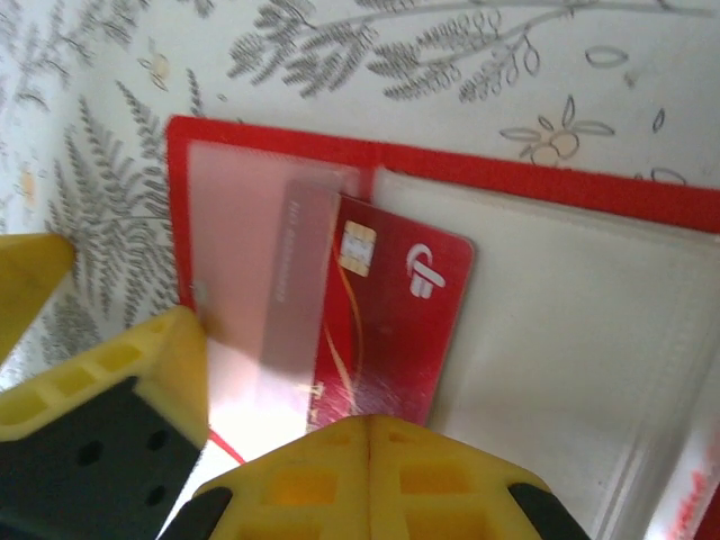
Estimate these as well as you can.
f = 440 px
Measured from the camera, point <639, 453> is 0.08 meters away.
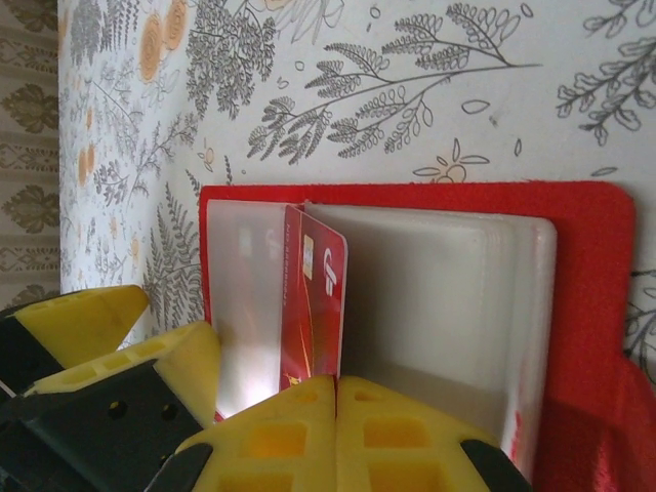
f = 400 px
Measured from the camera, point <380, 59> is 0.11 meters away.
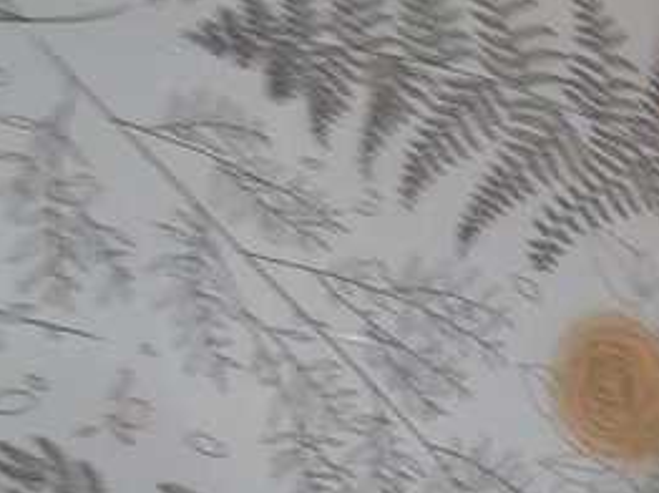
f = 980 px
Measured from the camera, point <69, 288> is 0.22 meters away.
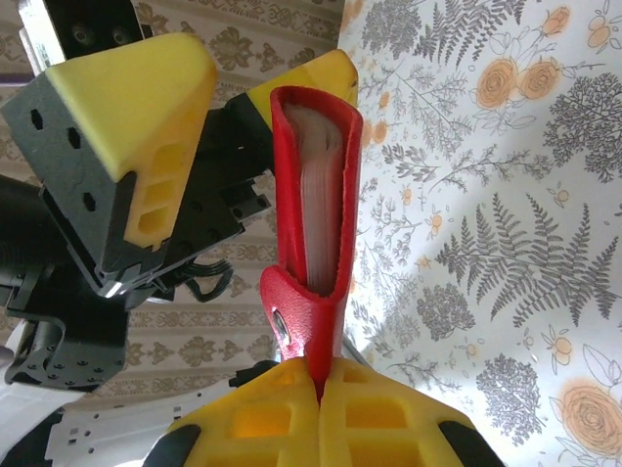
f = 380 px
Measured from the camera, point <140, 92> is 0.10 meters away.
